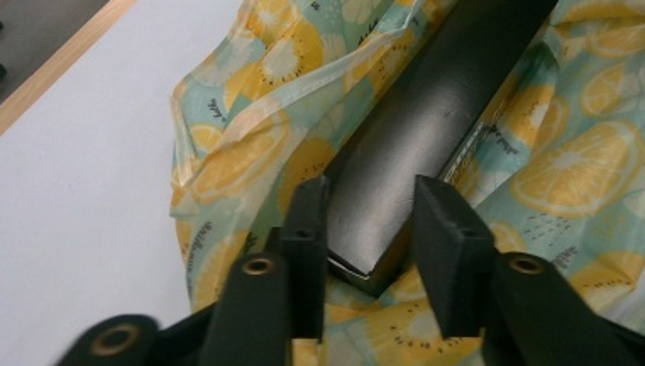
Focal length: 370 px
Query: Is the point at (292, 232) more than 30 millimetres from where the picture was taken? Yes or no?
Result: Yes.
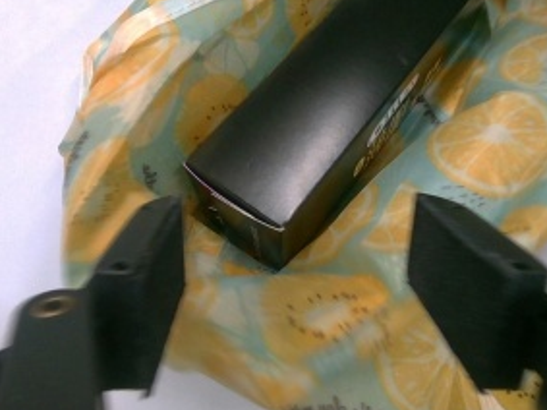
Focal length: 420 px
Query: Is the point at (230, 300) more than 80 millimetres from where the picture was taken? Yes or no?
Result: Yes.
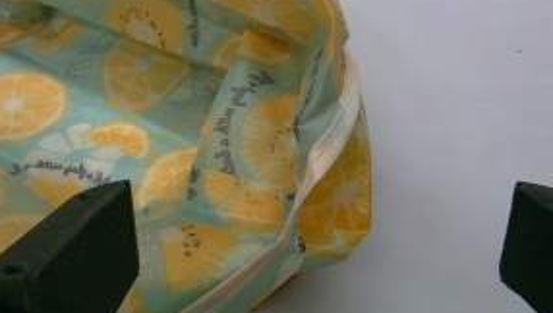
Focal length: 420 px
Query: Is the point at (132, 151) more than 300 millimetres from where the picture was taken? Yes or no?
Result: No.
